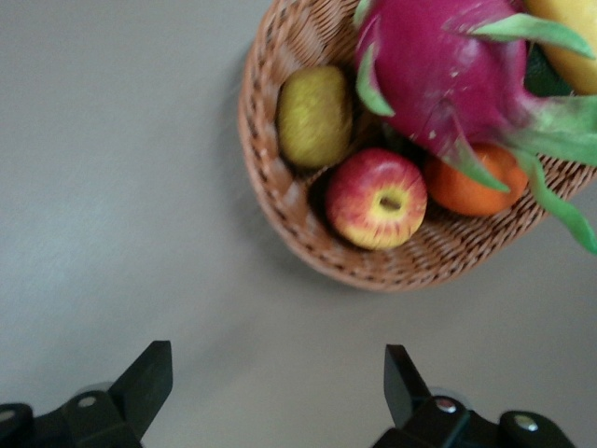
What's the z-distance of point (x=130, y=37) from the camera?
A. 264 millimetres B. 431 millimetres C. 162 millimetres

A

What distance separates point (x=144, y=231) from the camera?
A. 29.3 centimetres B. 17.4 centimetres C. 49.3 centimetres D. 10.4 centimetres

A

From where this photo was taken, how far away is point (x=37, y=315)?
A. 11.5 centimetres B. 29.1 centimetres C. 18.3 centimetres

B

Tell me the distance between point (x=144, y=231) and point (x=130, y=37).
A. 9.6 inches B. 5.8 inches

B

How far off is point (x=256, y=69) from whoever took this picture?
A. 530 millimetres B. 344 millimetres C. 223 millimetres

C

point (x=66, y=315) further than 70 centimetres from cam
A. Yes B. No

B

